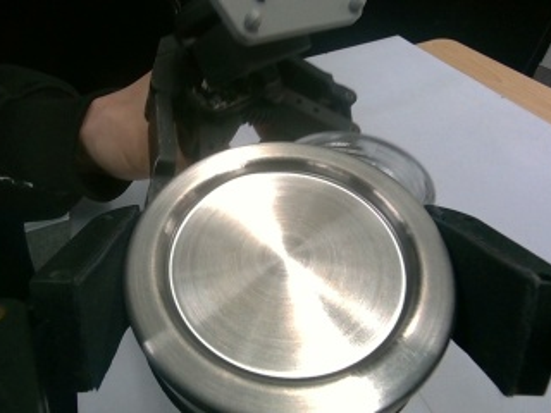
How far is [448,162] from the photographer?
1.258ft

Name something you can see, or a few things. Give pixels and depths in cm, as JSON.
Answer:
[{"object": "round brushed-metal lid", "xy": [286, 272], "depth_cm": 7.8}]

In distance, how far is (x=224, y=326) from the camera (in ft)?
0.23

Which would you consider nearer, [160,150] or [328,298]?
[328,298]

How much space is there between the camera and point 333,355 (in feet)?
0.23

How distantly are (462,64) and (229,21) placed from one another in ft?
1.76

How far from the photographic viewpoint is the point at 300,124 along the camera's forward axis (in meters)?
0.19

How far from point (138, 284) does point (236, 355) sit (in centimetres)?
2.4

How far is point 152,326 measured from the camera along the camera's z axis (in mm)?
68

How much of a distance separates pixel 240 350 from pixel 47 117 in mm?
225

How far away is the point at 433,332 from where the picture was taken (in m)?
0.07

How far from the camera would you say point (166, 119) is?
15.2cm

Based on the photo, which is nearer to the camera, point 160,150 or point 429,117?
point 160,150

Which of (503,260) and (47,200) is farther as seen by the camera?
(47,200)

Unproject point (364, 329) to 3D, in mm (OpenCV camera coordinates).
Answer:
(17, 23, 72)

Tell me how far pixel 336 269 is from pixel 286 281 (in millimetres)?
11

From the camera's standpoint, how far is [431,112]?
441 millimetres

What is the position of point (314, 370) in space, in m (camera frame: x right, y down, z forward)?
(0.007, 0.029, 0.067)
